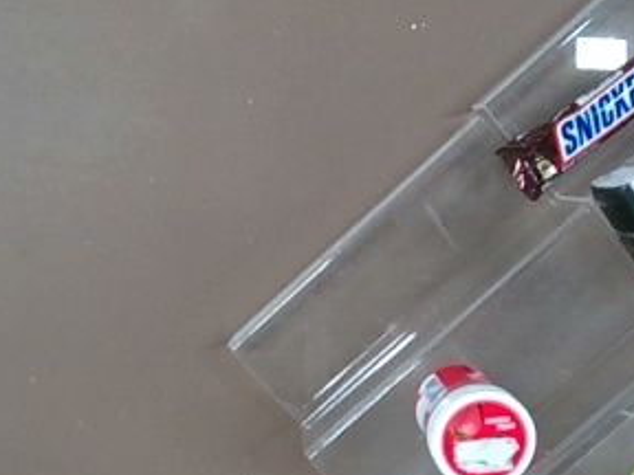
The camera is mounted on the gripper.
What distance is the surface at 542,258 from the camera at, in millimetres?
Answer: 598 mm
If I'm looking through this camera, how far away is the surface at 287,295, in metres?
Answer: 0.605 m
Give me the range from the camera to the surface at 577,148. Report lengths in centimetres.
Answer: 52.2 cm
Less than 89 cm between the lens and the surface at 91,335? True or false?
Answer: true
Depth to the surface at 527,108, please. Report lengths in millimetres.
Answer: 595 mm
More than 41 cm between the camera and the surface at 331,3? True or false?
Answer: true
